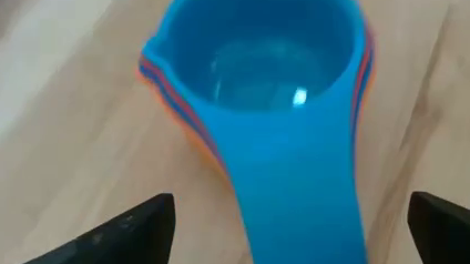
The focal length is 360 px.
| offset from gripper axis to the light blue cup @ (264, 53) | 1 cm left, then 4 cm up |
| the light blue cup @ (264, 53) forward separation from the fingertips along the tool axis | 7 cm |
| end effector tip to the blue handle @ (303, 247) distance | 1 cm |
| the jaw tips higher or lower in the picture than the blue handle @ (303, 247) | higher |
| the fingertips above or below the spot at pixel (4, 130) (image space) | below |
